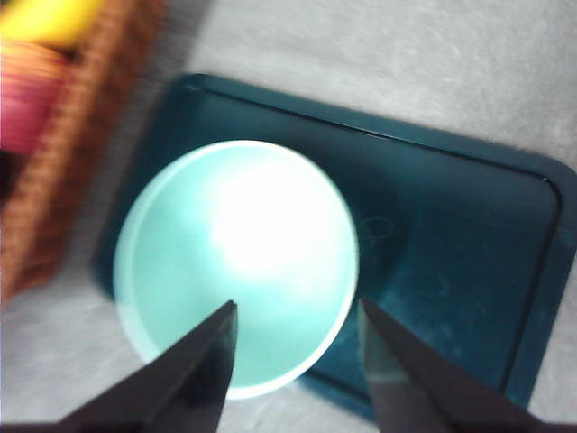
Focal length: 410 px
The surface at (272,413) lies at roughly 23.8 cm from the camera.
Comparing how far the surface at (380,256) and the surface at (403,353) are from the camera, the nearer is the surface at (403,353).
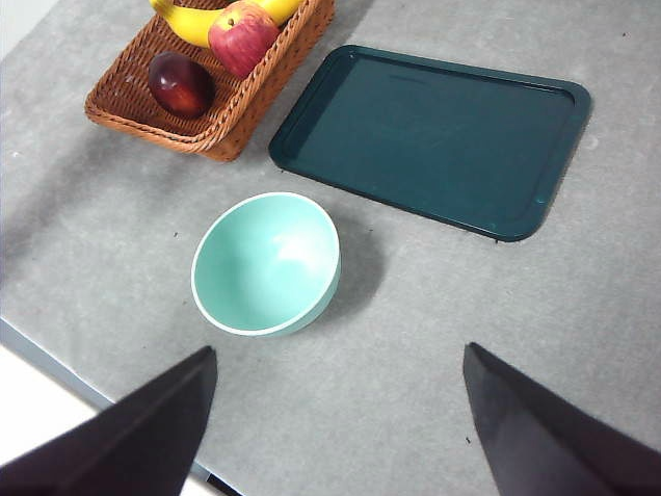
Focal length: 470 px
The dark green tray at (430,135) lies at roughly 43.1 cm from the camera.
Comparing how far the plum at (181,84) and the surface at (487,152) are from the camera, the nearer is the surface at (487,152).
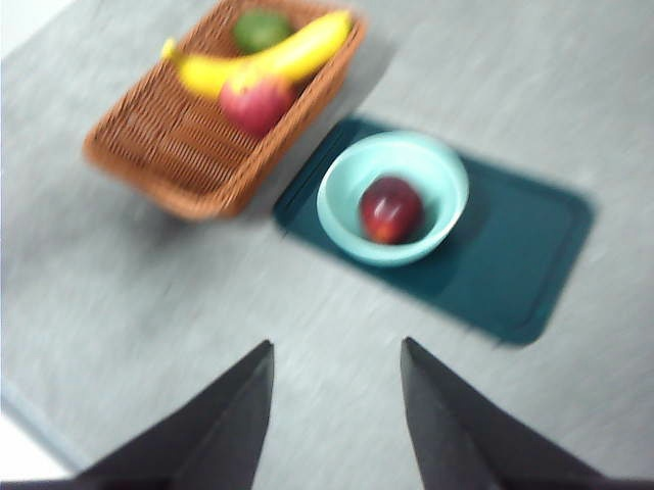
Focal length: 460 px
The teal bowl at (439,175) lies at roughly 40.5 cm from the camera.
Comparing how far the plum at (391,209) and the red apple at (255,100) are from the camera, the nearer is the plum.
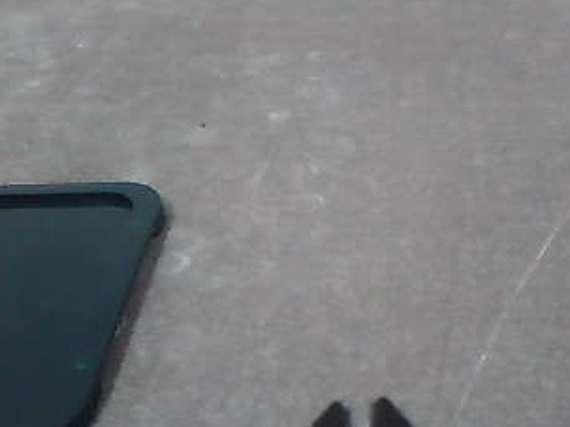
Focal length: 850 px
The surface at (426,119) lies at roughly 45.4 cm from the camera.
